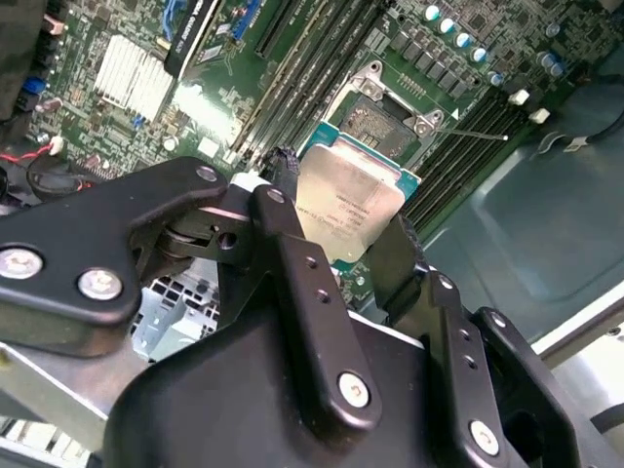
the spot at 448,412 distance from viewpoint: 71 mm
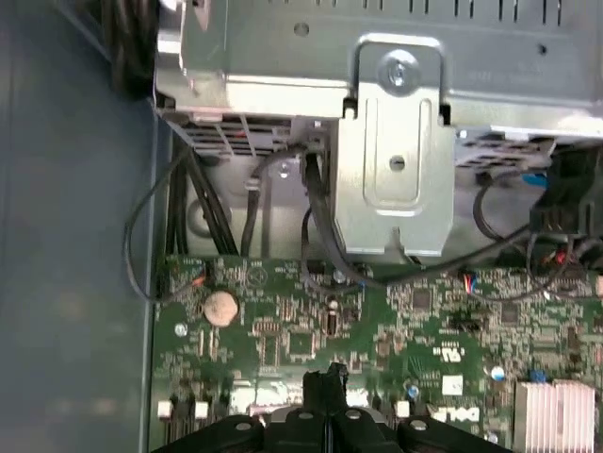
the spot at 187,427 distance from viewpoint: 219 mm
